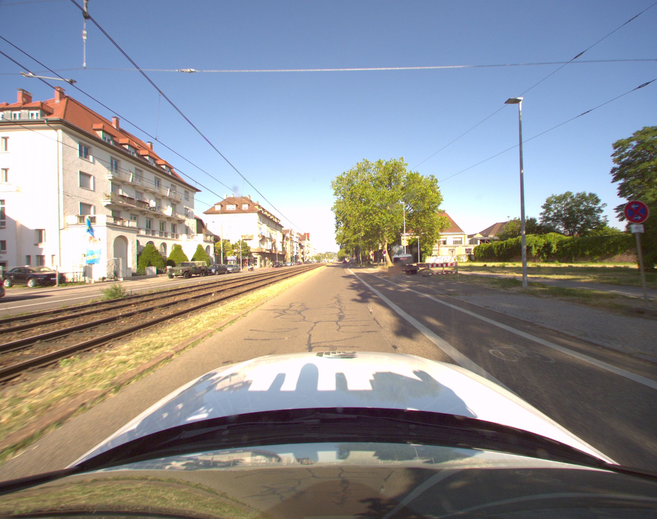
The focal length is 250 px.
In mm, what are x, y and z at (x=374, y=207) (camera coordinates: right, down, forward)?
(5547, -6653, 33085)

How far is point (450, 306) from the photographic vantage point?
8.25m

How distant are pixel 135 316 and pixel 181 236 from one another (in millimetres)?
42661

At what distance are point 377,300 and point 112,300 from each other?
464 inches

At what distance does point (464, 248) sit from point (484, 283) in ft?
187

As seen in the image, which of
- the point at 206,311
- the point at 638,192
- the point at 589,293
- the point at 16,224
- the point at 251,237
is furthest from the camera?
the point at 251,237

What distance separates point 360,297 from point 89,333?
26.7ft

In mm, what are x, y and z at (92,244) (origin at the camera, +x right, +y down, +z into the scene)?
(-21040, -1185, 21513)

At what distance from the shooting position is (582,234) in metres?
43.2

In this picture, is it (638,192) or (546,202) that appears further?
(546,202)

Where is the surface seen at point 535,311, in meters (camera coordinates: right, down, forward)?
(5.94, 1.54, 7.22)

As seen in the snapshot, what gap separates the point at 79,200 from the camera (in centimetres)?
2695

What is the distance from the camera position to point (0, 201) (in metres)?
25.3

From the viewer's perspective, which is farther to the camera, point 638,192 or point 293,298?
point 638,192

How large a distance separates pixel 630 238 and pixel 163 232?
5373 centimetres

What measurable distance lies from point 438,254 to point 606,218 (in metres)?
28.4

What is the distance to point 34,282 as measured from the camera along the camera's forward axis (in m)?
19.0

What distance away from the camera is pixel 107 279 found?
25.5 m

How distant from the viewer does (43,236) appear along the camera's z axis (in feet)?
89.2

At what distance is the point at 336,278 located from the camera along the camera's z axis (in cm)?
2060

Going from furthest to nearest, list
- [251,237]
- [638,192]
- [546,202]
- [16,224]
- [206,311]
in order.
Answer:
[251,237] → [546,202] → [638,192] → [16,224] → [206,311]

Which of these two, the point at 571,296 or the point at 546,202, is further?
the point at 546,202

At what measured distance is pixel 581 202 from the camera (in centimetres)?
4325
